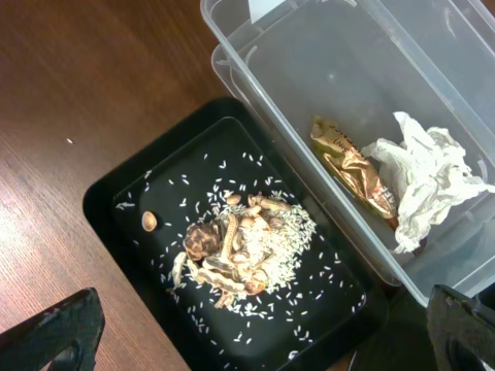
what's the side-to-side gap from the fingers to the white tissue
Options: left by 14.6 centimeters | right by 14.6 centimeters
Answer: right by 14.6 centimeters
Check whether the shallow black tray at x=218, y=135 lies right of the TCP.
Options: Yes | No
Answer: No
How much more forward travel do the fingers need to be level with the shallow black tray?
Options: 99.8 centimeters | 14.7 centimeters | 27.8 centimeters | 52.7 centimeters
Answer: 27.8 centimeters
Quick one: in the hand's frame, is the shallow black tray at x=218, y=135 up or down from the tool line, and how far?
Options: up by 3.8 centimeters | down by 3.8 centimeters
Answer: down by 3.8 centimeters
